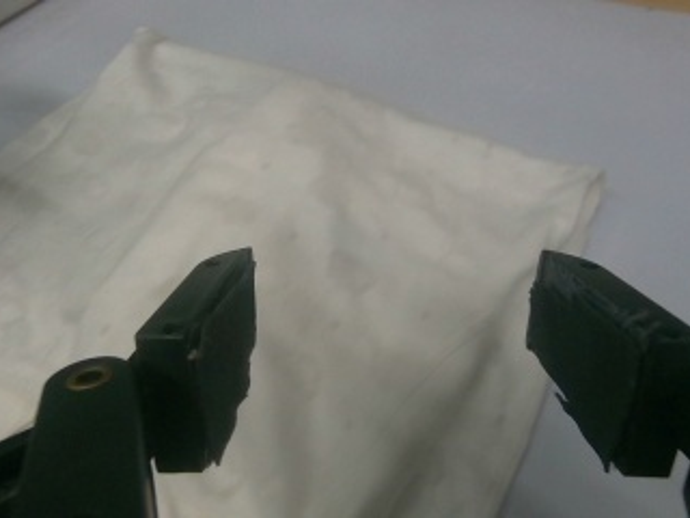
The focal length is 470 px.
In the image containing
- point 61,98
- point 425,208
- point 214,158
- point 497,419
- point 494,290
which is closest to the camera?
point 497,419

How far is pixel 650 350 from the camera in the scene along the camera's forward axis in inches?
2.59

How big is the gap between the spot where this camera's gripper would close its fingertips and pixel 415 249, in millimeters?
83

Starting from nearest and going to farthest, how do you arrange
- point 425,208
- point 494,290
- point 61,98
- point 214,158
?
1. point 494,290
2. point 425,208
3. point 214,158
4. point 61,98

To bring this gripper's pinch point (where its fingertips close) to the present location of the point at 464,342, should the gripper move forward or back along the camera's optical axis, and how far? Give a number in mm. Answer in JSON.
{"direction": "forward", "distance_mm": 54}

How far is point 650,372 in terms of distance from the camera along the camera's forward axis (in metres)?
0.067

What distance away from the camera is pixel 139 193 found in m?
0.227

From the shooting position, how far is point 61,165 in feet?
0.806

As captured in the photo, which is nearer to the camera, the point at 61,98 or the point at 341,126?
the point at 341,126

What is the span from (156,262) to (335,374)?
92 millimetres

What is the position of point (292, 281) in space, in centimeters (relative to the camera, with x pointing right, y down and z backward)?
(-2.1, 0.9, -18.8)

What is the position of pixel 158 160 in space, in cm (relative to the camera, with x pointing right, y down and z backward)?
(-9.5, -5.0, -24.0)

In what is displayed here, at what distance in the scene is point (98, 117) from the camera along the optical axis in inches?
10.50

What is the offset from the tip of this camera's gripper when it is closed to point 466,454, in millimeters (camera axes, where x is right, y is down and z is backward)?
(28, 54, -32)

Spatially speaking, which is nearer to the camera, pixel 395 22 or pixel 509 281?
pixel 509 281

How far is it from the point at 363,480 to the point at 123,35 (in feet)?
1.061

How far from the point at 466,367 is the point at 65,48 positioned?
33.2 centimetres

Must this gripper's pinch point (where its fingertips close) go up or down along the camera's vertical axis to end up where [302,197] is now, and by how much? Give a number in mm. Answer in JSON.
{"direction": "up", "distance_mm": 35}

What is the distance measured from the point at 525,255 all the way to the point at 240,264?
0.130 metres

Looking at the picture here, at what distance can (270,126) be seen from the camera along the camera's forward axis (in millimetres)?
248

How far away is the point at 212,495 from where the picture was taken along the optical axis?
0.474 ft

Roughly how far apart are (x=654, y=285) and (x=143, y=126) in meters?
0.255

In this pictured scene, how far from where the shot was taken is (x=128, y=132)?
25.5 cm

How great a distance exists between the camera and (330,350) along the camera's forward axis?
0.169 m

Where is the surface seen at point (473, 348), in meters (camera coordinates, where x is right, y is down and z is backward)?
(0.045, 0.031, -0.164)

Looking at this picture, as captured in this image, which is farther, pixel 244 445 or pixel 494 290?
pixel 494 290

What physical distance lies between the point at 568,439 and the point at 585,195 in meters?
0.106
